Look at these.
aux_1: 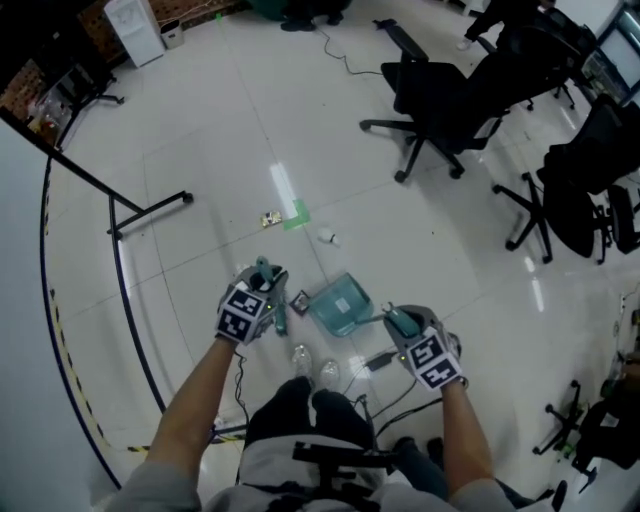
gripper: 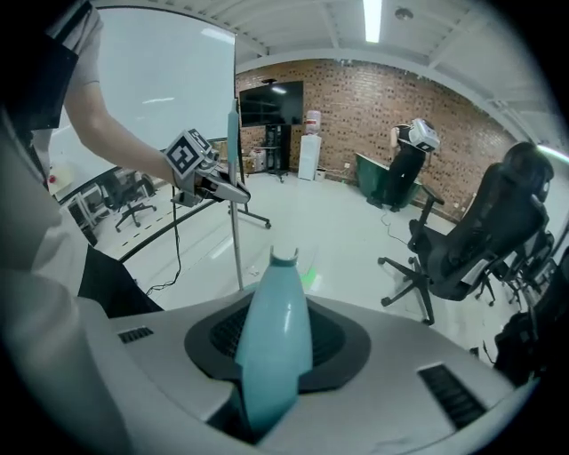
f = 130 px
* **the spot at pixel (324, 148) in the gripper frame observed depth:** 243 cm
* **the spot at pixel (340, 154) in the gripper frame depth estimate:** 235 cm
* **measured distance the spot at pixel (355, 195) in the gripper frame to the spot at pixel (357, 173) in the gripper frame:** 41 cm
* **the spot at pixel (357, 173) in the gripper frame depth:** 210 cm
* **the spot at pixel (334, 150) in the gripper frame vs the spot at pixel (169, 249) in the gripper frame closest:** the spot at pixel (169, 249) in the gripper frame
